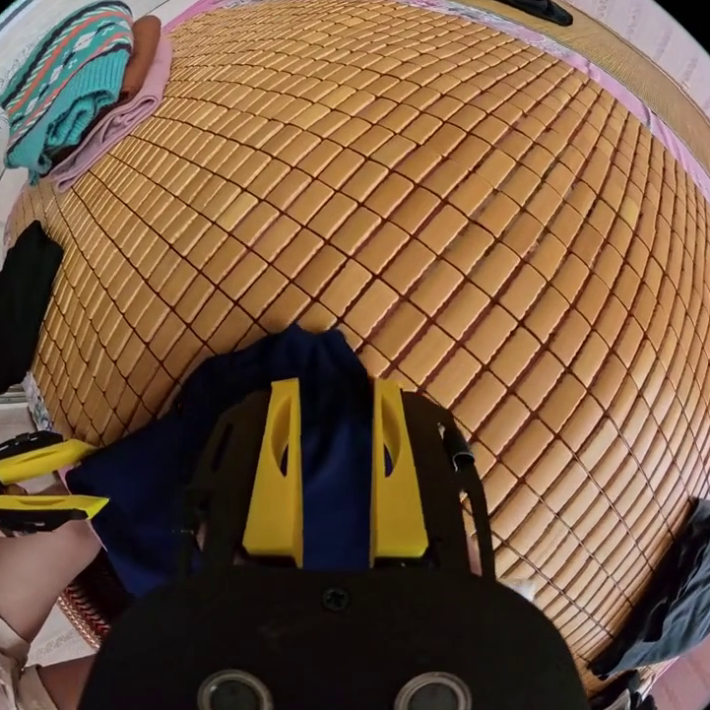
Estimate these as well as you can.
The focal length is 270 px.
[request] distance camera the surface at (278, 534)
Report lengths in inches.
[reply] Estimated at 2.2in.
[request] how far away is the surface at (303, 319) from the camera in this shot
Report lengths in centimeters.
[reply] The depth is 18.5cm.
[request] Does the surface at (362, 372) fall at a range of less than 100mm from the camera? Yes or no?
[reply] no
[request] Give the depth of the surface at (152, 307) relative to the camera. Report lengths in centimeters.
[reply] Around 20.0cm.
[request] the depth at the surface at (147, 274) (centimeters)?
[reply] I'd estimate 20.4cm.
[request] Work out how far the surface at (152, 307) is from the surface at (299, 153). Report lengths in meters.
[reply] approx 0.185m
